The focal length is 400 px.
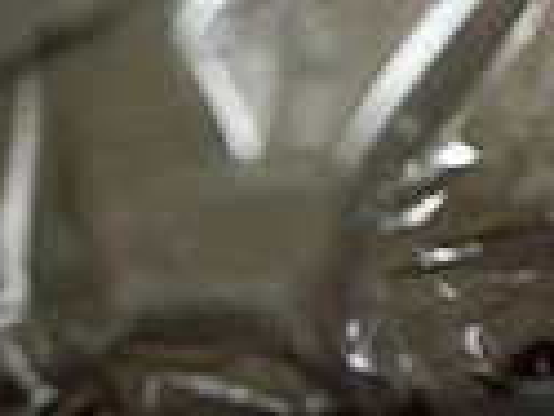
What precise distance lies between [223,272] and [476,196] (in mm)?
77

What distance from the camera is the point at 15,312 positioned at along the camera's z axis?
0.384 feet

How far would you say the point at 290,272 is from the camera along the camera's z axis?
117 millimetres

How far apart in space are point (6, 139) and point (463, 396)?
5.88 inches

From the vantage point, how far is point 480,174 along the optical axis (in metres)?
0.116

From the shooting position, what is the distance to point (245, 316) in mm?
116

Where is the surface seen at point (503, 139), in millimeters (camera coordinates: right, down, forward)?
(66, -20, 116)

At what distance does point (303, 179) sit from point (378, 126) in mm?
27

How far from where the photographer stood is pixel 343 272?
116 millimetres

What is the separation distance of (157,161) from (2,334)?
66 mm

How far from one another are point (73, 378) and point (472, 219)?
0.124 metres

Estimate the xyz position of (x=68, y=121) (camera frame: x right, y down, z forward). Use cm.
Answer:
(-6.3, -2.6, 12.4)

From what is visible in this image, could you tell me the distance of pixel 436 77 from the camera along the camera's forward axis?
11.8 centimetres

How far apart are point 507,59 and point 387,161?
1.93 inches

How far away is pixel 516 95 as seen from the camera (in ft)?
0.386

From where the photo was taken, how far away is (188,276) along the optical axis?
11.9 centimetres

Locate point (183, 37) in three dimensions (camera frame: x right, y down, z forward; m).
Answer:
(-0.028, -0.052, 0.124)

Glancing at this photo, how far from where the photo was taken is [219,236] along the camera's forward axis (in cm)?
11.9
